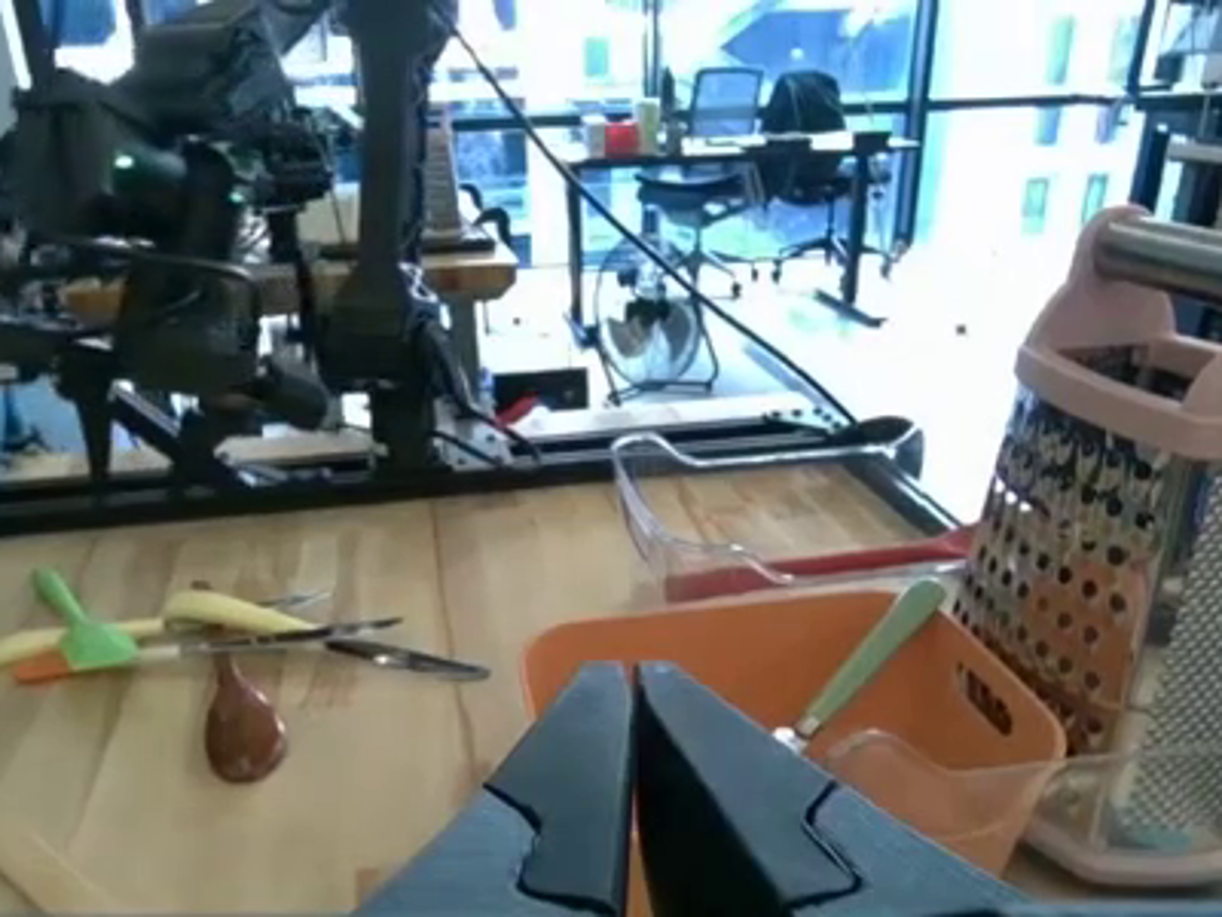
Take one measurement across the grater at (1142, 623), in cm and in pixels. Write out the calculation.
Physical span ≈ 25.4 cm
Opposite edges: (1098, 881), (1210, 231)
Span in the image = √((1210 − 1098)² + (881 − 231)²) = 660 px
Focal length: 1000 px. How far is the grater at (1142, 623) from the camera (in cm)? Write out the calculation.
Depth = focal length × physical span / span in the image = 1000 × 25.4 / 660 = 38.5 cm
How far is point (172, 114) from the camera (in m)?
0.511
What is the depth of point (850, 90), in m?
4.038
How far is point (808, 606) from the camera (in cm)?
47.9
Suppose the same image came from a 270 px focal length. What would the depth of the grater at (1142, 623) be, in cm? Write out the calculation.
Depth = focal length × physical span / span in the image = 270 × 25.4 / 660 = 10.4 cm
